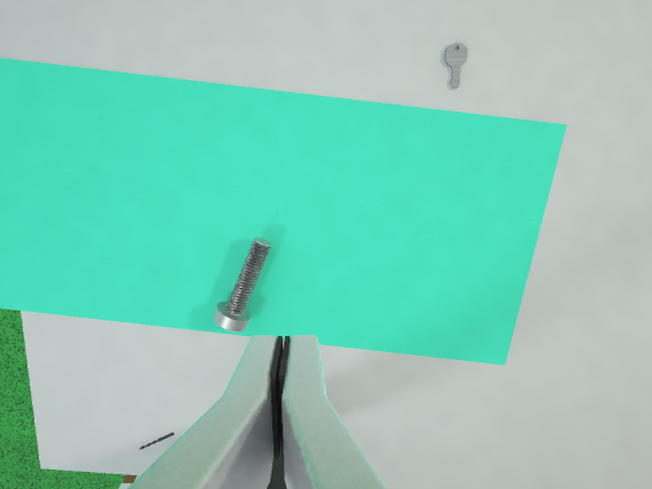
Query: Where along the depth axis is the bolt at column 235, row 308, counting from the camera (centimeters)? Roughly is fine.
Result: The camera is 44 cm from the bolt at column 235, row 308.
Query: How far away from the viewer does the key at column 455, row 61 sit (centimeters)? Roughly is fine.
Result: Close to 40 cm.
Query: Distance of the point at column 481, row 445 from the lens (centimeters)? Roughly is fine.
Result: Roughly 52 cm.
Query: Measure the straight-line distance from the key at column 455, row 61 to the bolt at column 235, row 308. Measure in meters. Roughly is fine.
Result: Estimated: 0.32 m.
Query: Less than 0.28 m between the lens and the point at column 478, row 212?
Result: No.
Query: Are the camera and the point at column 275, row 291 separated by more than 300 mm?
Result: Yes.
